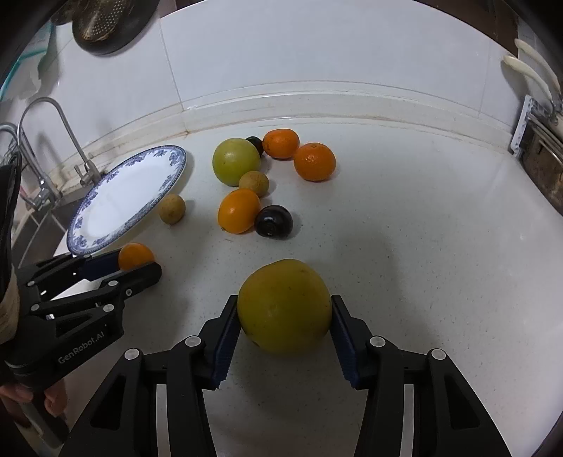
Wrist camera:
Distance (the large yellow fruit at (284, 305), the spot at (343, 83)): 35.2 cm
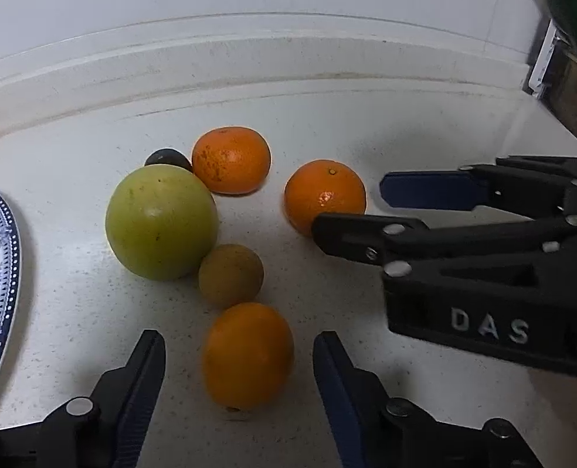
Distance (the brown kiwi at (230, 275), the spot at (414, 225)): 7.0 cm
